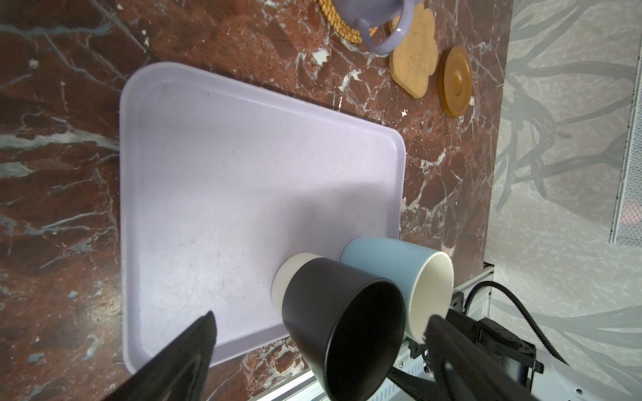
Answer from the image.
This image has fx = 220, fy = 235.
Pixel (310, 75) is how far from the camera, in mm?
235
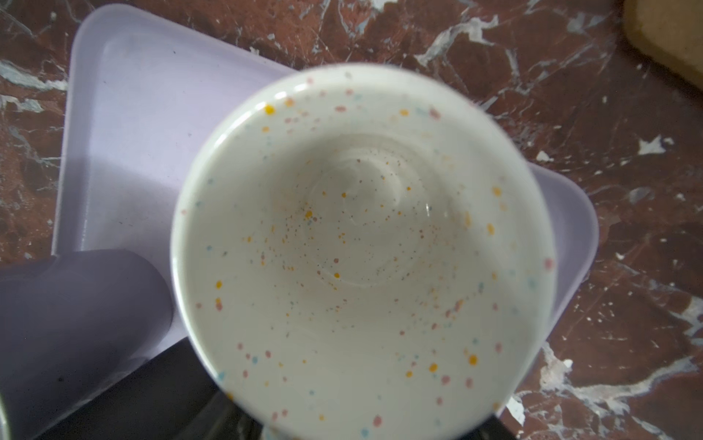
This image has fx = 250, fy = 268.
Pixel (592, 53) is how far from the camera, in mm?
124
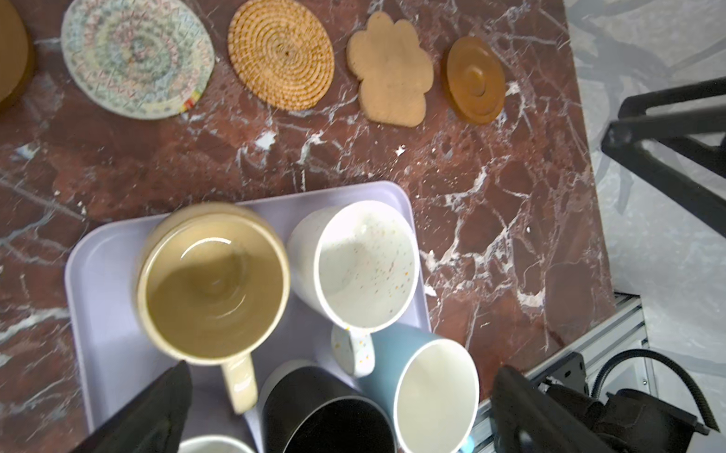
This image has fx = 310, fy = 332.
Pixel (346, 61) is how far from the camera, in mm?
336
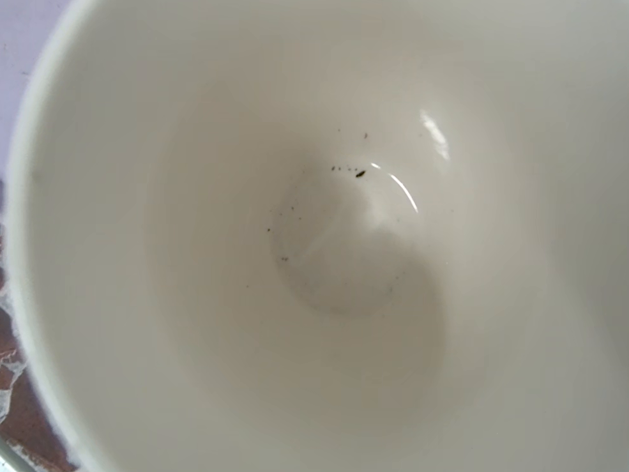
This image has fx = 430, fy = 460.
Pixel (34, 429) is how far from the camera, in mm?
166
